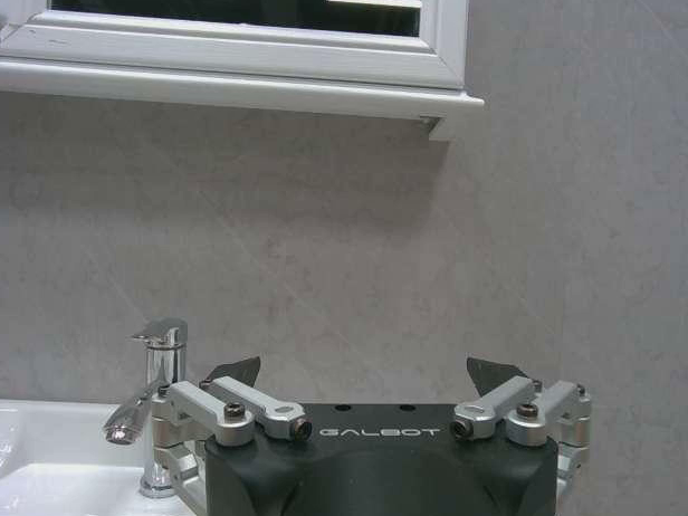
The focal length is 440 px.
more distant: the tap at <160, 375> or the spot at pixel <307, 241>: The spot at pixel <307, 241>.
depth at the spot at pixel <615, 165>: 22.6in.
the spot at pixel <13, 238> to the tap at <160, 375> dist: 11.1in.
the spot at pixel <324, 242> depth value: 22.1in.
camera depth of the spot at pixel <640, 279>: 22.6in.
